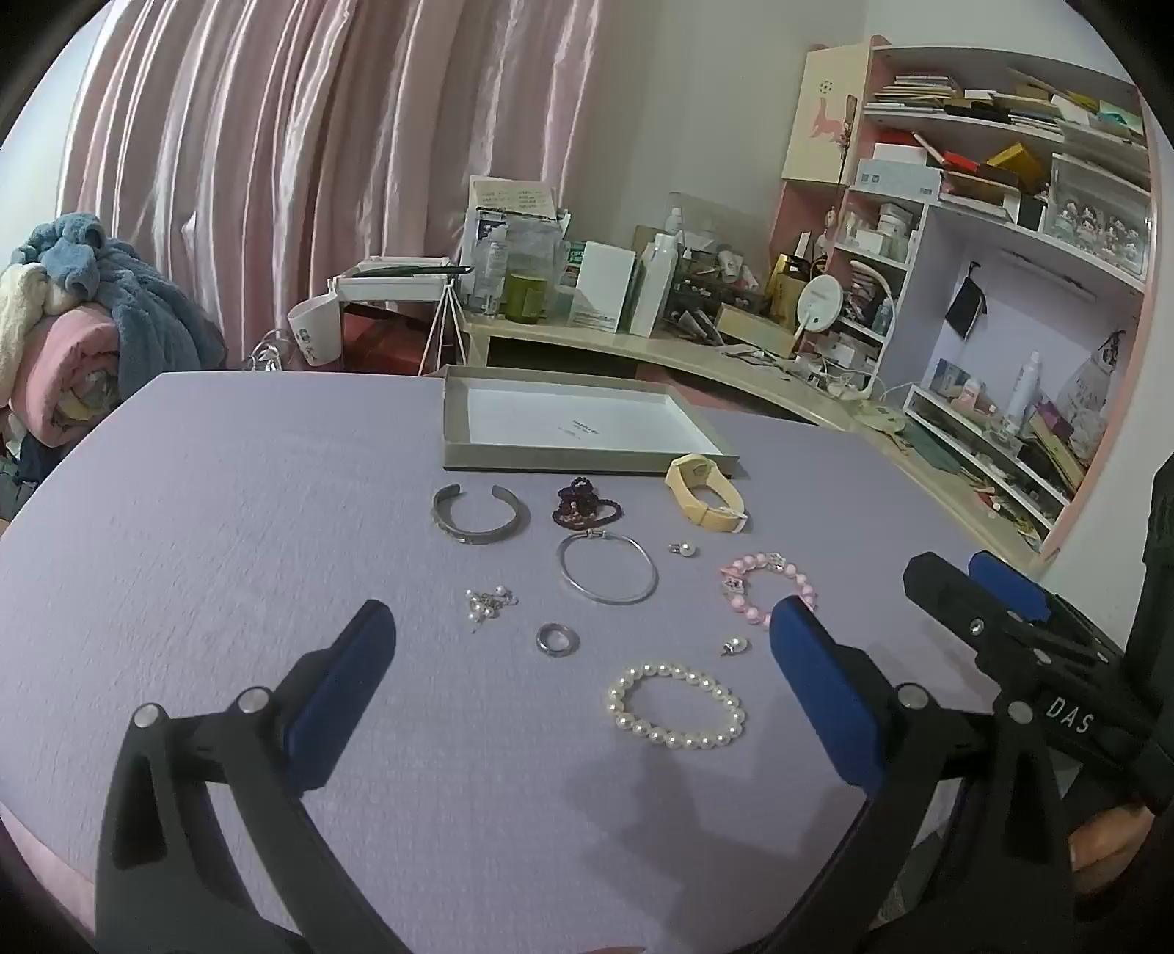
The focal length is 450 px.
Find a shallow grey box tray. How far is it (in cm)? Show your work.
Position in the image: (573, 401)
Edges: (442, 418), (712, 426)
Size in the image = √((712 - 442)² + (426 - 418)²) = 270 px
Actual size ≈ 30.6 cm
Depth = focal length × actual size / size in the image = 450 × 30.6 / 270 = 51.0 cm
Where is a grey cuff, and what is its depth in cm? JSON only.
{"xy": [479, 514], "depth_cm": 33.9}
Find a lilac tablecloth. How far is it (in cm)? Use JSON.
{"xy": [221, 514], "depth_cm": 26.5}
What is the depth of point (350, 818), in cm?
13.8
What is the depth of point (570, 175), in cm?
93.9
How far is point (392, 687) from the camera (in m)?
0.203
